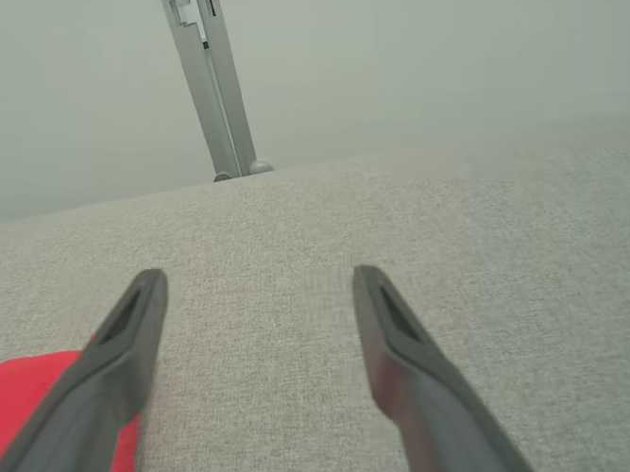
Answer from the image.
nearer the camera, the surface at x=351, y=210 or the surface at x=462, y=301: surface at x=462, y=301
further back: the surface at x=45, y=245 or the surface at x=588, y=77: surface at x=588, y=77
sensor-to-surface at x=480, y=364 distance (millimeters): 235
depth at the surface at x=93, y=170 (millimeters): 686
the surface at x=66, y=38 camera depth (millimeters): 564
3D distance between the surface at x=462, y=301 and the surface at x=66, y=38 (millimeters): 579
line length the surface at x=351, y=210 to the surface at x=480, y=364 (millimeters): 152
